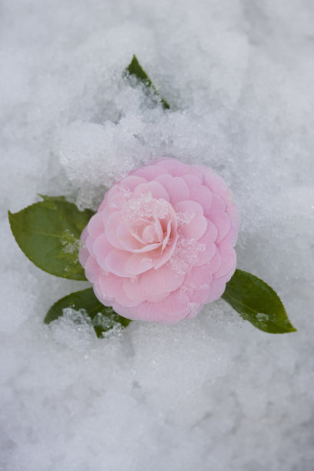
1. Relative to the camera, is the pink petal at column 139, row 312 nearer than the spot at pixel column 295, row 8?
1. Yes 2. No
1.
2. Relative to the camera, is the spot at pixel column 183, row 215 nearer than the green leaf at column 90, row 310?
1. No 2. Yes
2.
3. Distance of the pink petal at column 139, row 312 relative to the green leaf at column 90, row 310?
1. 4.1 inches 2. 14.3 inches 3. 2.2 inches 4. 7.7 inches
3.
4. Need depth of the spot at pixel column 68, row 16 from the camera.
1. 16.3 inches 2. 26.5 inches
1.
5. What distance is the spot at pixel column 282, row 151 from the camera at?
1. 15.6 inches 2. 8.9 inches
1.
